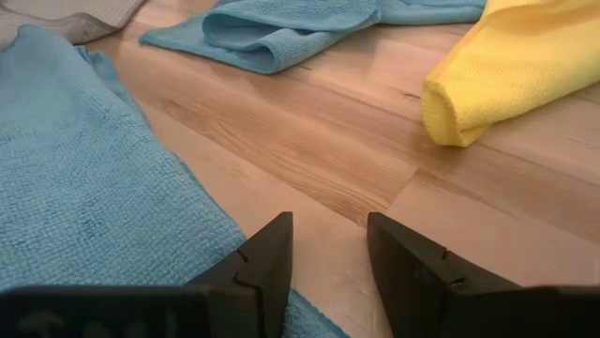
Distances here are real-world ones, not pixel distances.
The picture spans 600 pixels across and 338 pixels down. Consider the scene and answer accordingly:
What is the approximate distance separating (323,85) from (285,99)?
0.029 metres

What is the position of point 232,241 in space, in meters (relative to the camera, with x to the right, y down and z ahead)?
(-0.024, 0.025, 0.107)

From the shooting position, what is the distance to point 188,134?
6.41 inches

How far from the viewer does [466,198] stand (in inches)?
4.93

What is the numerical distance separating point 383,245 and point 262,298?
1.66 inches

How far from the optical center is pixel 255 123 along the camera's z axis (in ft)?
0.552

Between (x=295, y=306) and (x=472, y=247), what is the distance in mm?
67

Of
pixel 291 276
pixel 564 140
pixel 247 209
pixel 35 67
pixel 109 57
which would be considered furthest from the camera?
pixel 109 57

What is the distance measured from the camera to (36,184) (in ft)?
0.438

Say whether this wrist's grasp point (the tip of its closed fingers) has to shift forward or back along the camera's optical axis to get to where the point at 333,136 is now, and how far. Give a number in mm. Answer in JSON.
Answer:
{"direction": "forward", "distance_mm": 49}

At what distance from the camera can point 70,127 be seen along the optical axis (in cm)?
15.9

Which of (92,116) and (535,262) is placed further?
(92,116)

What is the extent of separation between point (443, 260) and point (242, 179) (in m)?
0.092

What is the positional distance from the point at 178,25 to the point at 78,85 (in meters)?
0.130

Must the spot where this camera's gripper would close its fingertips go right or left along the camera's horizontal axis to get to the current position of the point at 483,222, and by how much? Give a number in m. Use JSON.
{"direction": "right", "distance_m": 0.059}

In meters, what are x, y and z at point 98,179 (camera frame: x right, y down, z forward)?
(-0.089, 0.004, 0.133)

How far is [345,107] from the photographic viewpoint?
0.177 meters

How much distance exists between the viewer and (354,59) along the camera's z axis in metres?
0.222

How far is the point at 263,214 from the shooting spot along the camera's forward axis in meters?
0.123

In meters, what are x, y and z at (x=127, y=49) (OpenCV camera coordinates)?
(-0.144, -0.100, 0.248)

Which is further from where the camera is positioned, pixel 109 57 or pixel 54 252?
pixel 109 57

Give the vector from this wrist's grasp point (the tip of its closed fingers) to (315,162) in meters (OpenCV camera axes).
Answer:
(-0.004, -0.022, 0.035)

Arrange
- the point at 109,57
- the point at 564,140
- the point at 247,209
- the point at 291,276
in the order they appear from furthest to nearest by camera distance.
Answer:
the point at 109,57, the point at 564,140, the point at 247,209, the point at 291,276

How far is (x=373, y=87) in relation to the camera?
0.630 feet

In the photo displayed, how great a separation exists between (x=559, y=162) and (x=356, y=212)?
0.099 metres

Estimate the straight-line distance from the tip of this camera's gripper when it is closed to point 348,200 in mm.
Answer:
20

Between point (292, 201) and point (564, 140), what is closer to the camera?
point (292, 201)
